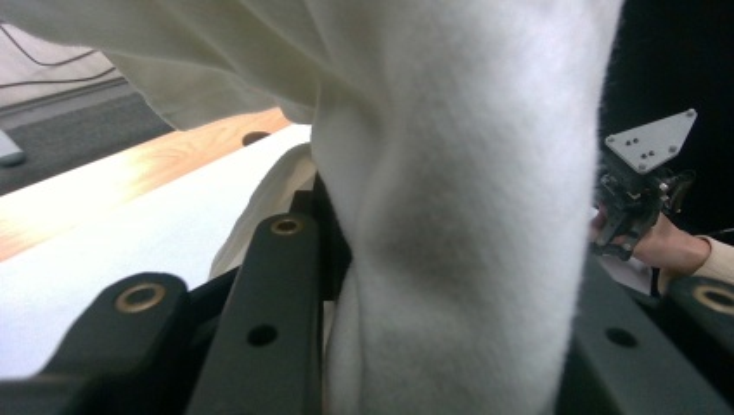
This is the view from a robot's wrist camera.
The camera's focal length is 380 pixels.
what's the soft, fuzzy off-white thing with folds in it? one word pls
Cloth
What distance is point (279,305) from the camera at?
around 60 mm
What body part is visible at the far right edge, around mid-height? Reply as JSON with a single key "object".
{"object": "hand"}
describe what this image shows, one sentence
A close-up wrist-camera view of dark gripper fingers with a fuzzy white cloth hanging over much of the frame, a white surface with a wooden edge on the left, and a person's hand by a metal-plated device on the right.
